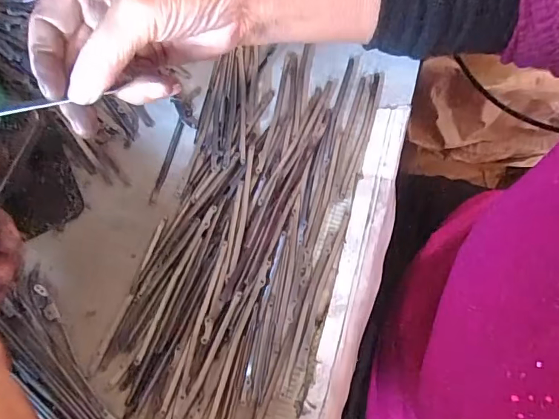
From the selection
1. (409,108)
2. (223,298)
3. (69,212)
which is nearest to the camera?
(223,298)

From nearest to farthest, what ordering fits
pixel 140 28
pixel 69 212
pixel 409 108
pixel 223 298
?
pixel 140 28
pixel 223 298
pixel 69 212
pixel 409 108

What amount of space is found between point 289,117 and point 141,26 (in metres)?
0.120

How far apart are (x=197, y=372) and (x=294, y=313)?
0.202ft

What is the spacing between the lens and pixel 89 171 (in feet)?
0.945

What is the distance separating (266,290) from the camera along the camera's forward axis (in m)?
0.256

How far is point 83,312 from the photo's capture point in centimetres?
25.3

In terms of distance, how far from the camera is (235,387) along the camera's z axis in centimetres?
23.9

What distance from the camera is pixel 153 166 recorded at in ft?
0.962

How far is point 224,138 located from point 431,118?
36.1 cm

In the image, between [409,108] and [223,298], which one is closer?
[223,298]

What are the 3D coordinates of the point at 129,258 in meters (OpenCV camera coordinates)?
(-0.091, 0.030, 0.269)

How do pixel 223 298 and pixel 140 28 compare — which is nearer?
pixel 140 28

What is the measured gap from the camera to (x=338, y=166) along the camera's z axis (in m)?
0.294

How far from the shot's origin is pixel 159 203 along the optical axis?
0.927 feet

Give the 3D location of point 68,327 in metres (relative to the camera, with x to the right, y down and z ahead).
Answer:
(-0.119, 0.067, 0.248)

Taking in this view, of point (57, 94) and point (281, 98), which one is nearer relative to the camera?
point (57, 94)

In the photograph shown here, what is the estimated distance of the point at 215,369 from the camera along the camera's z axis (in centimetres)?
24.1

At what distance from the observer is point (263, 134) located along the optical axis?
0.301 meters

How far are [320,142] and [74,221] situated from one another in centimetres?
16.3

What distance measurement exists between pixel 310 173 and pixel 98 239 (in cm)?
13.8

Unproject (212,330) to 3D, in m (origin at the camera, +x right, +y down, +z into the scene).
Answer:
(-0.037, 0.067, 0.246)

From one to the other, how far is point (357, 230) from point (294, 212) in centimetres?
3.9
